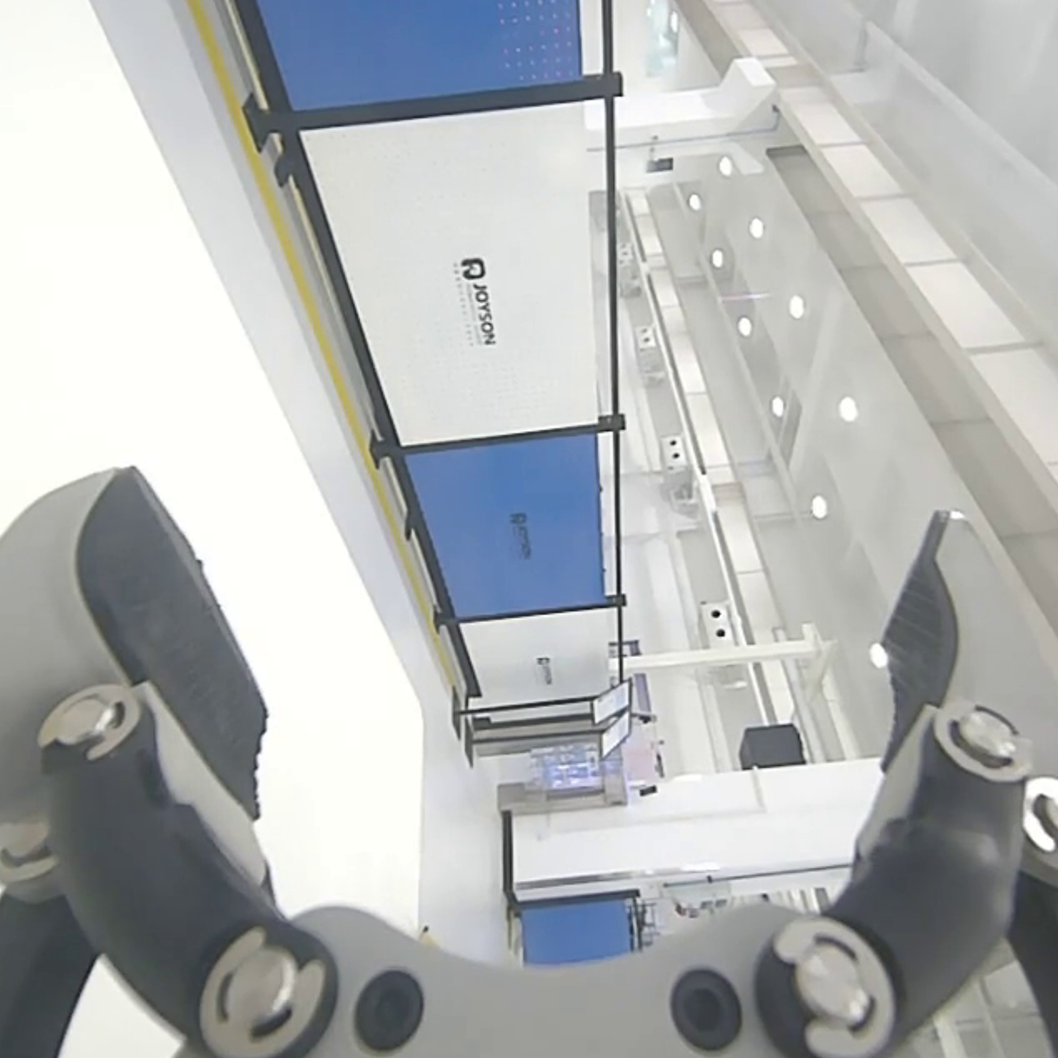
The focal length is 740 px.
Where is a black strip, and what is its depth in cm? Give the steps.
Location: (593, 94)
Edge pixels: (269, 129), (623, 80)
Apparent size = sqrt((623 - 269)**2 + (129 - 80)**2) = 357 px
Physical size ~ 89.8 cm
Distance = focal length * physical size / apparent size = 740 * 89.8 / 357 = 186.1 cm
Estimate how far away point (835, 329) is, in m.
5.176
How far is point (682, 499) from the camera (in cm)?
563.5
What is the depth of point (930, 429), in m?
4.407
